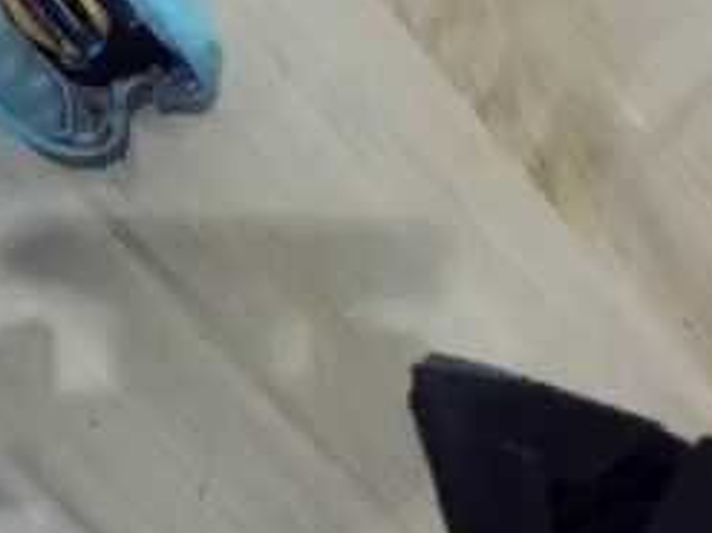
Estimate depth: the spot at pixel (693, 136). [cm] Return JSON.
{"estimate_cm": 46.0}
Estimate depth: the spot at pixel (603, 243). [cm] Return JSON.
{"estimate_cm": 45.3}
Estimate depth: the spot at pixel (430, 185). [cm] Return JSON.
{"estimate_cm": 43.0}
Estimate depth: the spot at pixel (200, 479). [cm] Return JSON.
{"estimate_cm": 41.2}
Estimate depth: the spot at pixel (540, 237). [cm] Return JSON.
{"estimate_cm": 44.5}
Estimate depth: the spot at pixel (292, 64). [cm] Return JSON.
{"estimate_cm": 41.0}
